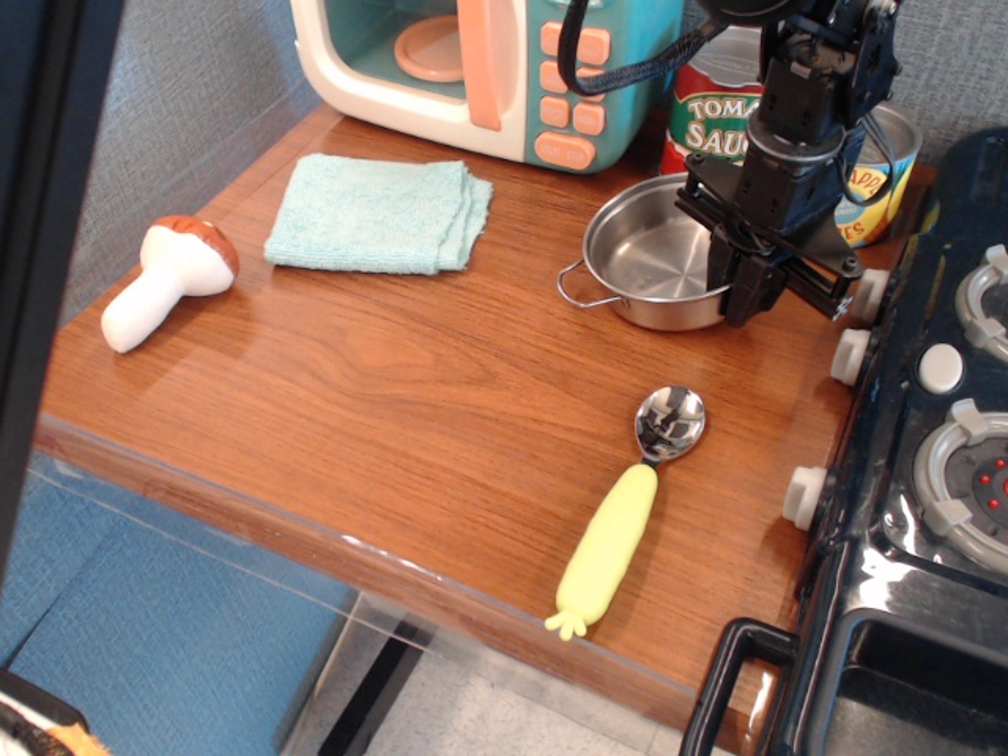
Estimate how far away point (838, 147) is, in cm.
40.0
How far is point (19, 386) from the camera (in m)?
0.15
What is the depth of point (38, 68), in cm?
13.1
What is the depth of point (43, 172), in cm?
13.8
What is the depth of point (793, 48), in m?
0.38
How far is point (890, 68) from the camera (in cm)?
38.4
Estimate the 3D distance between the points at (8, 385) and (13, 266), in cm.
2.0
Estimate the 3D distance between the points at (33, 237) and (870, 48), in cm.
31.2
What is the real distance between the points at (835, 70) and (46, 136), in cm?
31.9
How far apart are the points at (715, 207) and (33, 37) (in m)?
0.38
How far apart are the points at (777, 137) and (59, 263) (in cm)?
32.4
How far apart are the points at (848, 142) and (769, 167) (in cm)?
3.6
